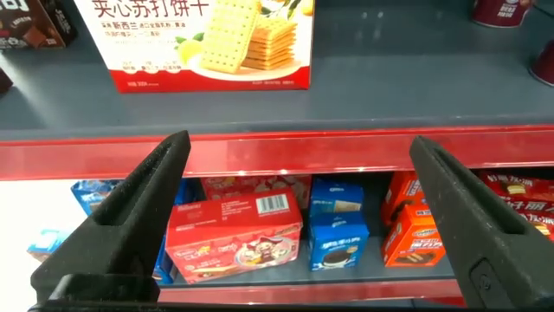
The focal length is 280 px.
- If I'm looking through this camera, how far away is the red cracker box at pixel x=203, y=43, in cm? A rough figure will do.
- That's 26 cm.
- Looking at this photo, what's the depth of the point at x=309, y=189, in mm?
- It's about 568 mm away.
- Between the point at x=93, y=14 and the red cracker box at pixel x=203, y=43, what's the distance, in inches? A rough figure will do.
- Straight line: 4 in.
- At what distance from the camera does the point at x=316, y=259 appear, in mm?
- 537 mm.
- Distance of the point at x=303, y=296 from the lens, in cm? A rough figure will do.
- 56 cm or so.
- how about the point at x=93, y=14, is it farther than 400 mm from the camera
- no
